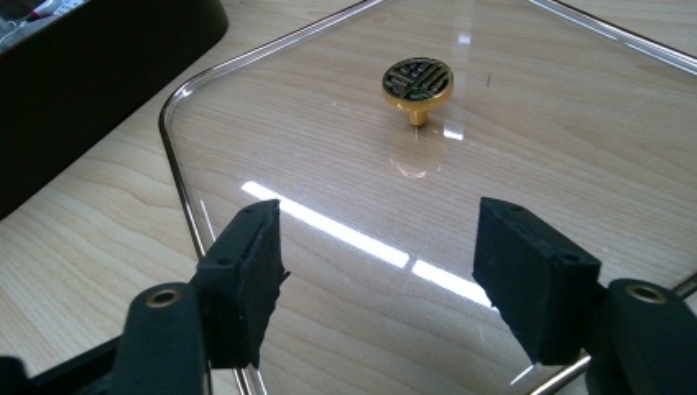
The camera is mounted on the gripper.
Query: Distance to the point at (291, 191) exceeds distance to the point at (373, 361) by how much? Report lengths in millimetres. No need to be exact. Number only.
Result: 51
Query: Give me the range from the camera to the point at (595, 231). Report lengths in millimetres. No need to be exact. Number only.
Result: 140
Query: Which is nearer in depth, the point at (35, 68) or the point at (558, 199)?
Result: point at (558, 199)
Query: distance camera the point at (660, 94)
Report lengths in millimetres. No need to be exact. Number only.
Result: 173
